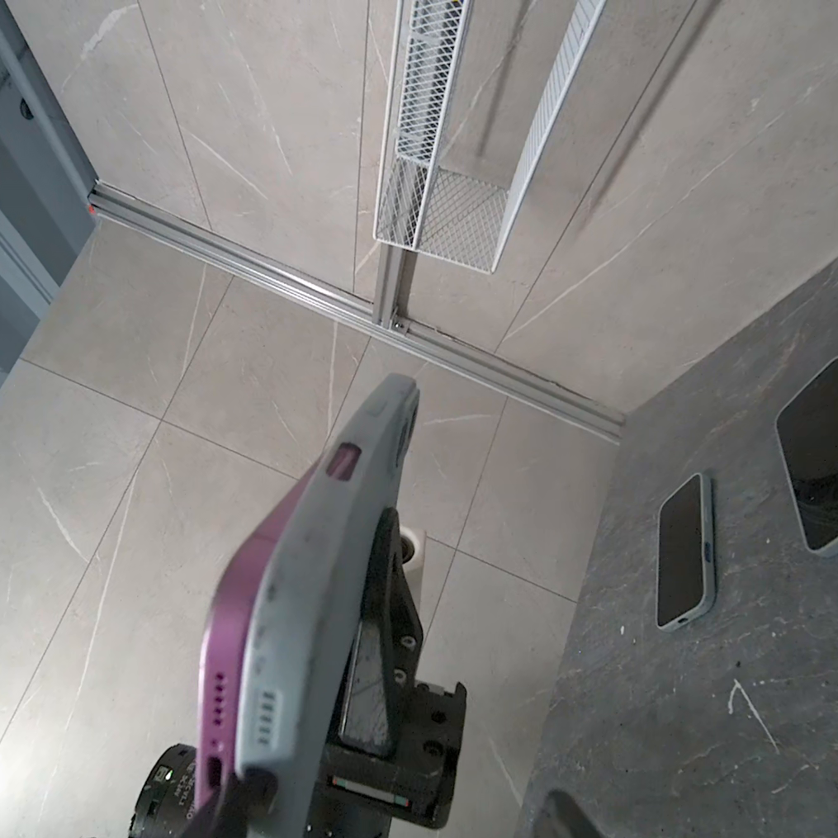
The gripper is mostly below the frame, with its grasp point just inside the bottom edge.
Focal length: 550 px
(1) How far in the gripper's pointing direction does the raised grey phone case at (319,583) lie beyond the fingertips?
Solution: Around 0.9 cm
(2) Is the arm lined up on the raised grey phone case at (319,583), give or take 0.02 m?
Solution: No
